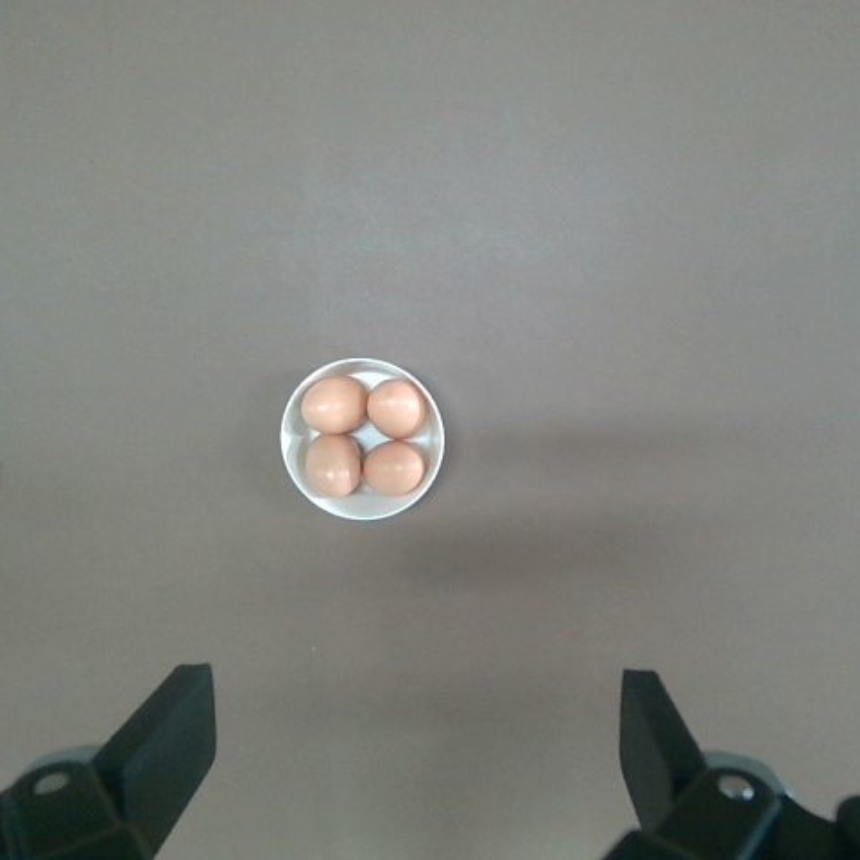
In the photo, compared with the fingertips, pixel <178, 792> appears lower.
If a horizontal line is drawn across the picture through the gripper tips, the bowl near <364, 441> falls above it.
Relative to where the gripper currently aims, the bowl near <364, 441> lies 7 cm to the left and 1 cm up.
